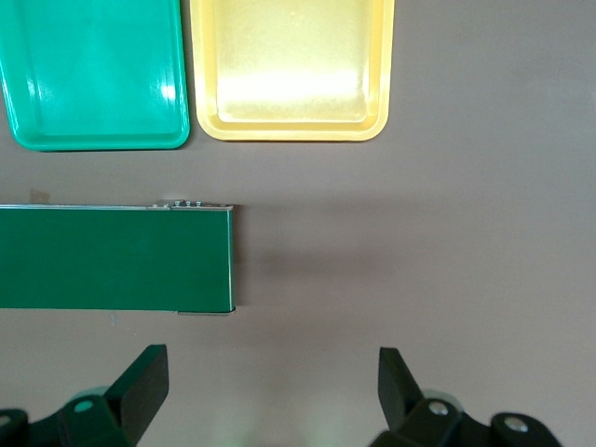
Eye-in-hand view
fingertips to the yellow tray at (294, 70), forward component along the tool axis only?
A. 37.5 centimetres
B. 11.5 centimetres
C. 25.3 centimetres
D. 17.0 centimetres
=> A
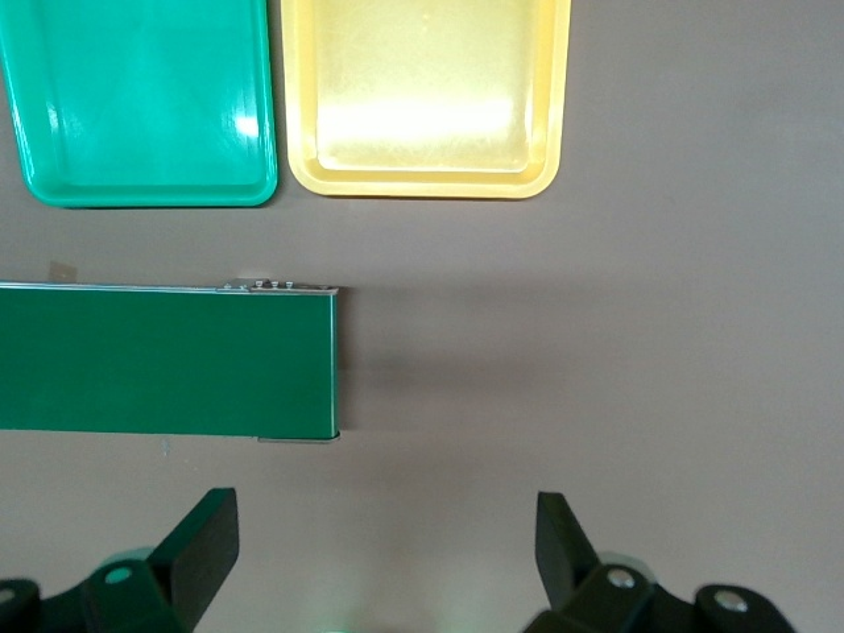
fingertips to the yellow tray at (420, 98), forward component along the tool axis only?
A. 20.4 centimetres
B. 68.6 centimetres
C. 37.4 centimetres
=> C
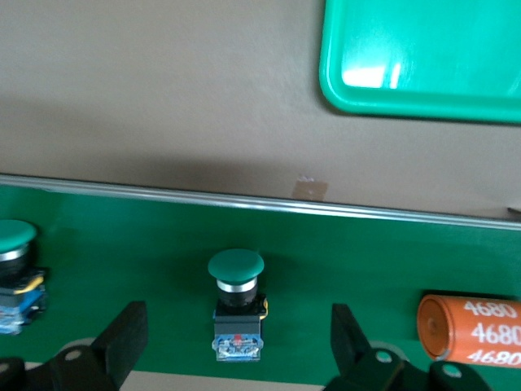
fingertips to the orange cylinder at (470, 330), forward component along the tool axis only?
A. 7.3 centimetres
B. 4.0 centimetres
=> B
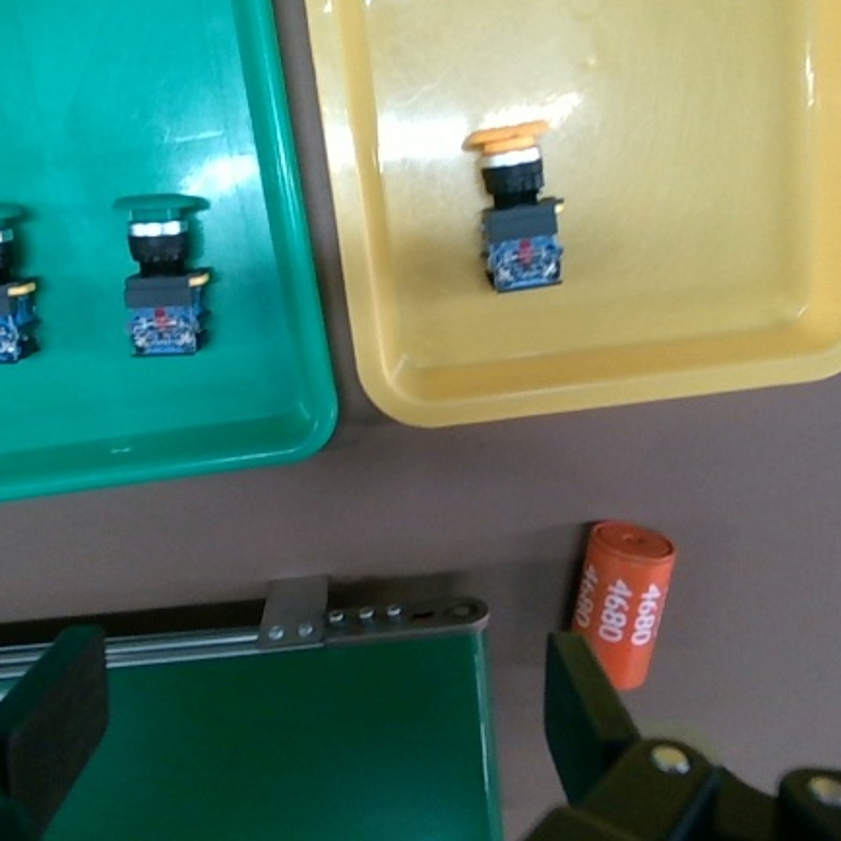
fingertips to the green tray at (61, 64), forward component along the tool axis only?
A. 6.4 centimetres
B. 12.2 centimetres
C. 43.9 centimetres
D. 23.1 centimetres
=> D
